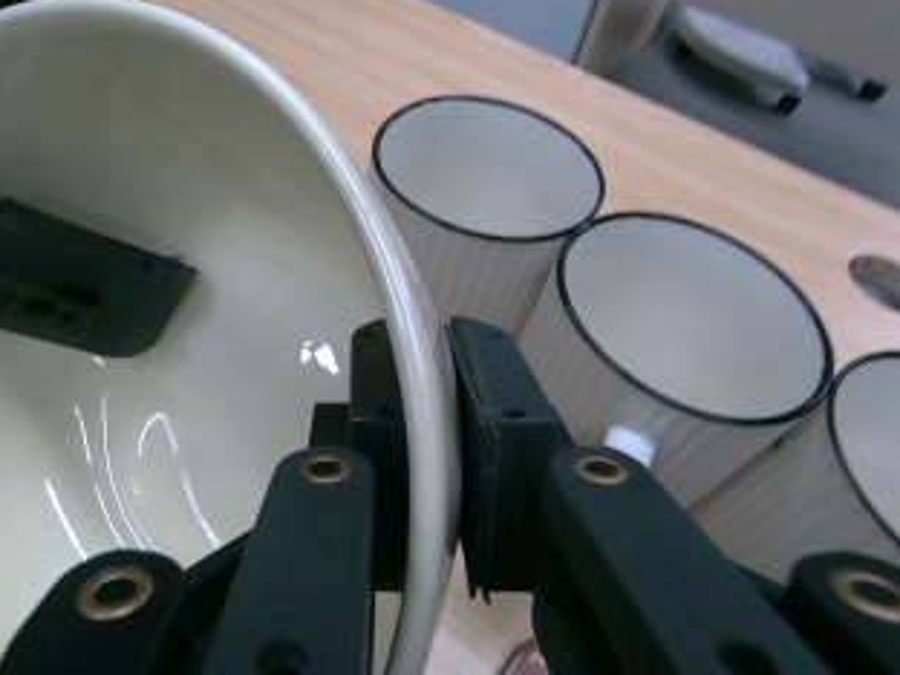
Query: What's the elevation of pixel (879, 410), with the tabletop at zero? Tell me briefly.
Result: Measured up from the tabletop, pixel (879, 410) is at 7.7 cm.
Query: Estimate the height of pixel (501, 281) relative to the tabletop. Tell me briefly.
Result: Measured up from the tabletop, pixel (501, 281) is at 7.7 cm.
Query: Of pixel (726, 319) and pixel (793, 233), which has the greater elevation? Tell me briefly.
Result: Of pixel (726, 319) and pixel (793, 233), pixel (726, 319) is higher.
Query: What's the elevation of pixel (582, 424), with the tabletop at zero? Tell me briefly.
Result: Measured up from the tabletop, pixel (582, 424) is at 7.1 cm.
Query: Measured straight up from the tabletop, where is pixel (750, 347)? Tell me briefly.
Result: Measured up from the tabletop, pixel (750, 347) is at 7.7 cm.
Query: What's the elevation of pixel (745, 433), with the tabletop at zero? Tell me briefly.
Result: Pixel (745, 433) is 9.3 cm above the tabletop.
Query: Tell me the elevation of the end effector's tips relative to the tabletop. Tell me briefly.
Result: The tool tip's height over the tabletop is 14.1 cm.
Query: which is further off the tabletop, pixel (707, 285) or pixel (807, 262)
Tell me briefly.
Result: Of pixel (707, 285) and pixel (807, 262), pixel (707, 285) is higher.
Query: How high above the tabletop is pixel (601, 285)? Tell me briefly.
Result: Measured up from the tabletop, pixel (601, 285) is at 7.2 cm.
